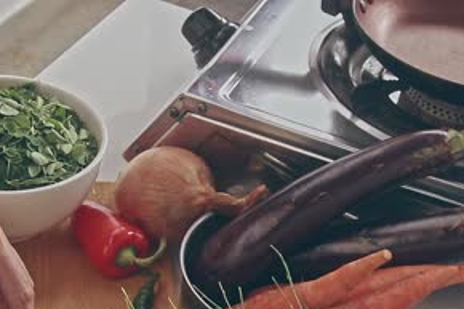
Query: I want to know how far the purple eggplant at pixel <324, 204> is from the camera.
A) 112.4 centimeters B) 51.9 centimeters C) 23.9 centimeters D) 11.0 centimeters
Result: A) 112.4 centimeters
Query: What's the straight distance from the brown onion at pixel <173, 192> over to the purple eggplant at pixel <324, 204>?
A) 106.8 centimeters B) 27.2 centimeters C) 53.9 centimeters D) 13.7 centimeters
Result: D) 13.7 centimeters
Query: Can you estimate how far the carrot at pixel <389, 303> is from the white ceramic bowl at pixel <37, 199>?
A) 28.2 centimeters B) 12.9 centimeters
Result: A) 28.2 centimeters
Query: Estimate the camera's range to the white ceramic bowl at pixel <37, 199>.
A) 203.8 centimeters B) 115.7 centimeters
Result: B) 115.7 centimeters
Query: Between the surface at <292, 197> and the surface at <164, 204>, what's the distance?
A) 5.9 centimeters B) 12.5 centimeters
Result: B) 12.5 centimeters
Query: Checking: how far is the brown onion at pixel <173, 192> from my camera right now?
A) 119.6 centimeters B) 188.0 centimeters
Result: A) 119.6 centimeters
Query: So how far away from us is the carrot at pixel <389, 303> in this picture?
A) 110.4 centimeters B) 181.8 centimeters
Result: A) 110.4 centimeters
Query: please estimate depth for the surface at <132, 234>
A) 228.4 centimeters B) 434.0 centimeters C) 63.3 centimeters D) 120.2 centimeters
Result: D) 120.2 centimeters
